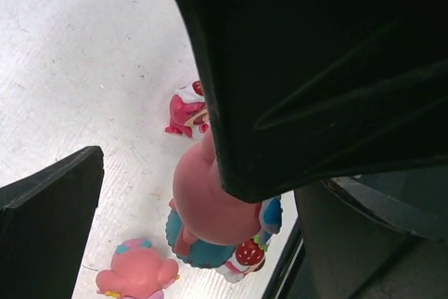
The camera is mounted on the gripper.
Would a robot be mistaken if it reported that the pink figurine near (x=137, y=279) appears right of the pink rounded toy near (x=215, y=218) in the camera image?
Yes.
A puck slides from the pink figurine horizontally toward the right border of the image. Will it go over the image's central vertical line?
Yes.
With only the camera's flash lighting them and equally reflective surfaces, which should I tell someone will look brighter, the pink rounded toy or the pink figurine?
The pink rounded toy.
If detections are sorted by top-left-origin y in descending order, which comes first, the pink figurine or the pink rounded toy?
The pink figurine.
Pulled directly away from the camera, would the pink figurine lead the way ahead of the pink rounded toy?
Yes.
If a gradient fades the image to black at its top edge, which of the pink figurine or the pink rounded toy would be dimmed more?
The pink rounded toy.
